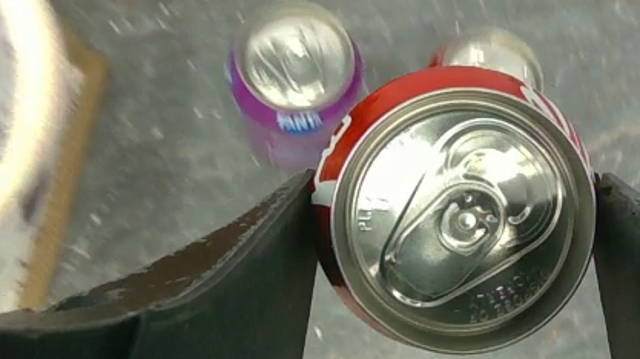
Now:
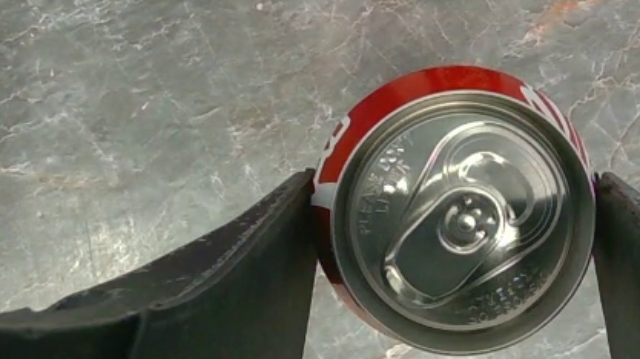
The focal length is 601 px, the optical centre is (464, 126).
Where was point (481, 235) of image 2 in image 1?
moved
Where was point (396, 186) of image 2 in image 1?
moved
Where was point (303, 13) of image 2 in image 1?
hidden
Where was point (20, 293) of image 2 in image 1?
hidden
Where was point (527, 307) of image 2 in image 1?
moved
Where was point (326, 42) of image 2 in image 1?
hidden
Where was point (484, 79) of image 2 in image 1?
moved
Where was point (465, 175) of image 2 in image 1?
moved
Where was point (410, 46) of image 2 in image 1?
hidden
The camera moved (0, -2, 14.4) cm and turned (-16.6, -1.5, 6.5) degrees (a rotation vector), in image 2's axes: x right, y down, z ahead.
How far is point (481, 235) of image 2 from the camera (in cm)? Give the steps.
Same point in image 1: it moved, so can't triangulate
Depth by eye ≈ 12.1 cm
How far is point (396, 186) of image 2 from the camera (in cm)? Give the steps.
Same point in image 1: it moved, so can't triangulate
Depth by eye ≈ 11.9 cm
